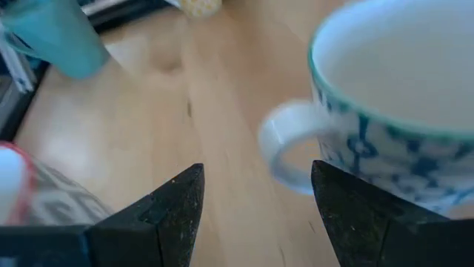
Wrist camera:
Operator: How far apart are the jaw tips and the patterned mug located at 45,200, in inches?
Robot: About 3.7 in.
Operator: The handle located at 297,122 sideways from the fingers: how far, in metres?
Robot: Maybe 0.014 m right.
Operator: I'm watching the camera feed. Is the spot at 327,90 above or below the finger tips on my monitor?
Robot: In the shot, the spot at 327,90 is above the finger tips.
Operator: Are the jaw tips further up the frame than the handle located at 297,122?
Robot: No.
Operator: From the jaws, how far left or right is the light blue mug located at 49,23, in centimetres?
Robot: Probably 24.2 cm left.
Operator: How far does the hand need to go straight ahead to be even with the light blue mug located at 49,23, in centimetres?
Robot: Estimated 22.8 cm.
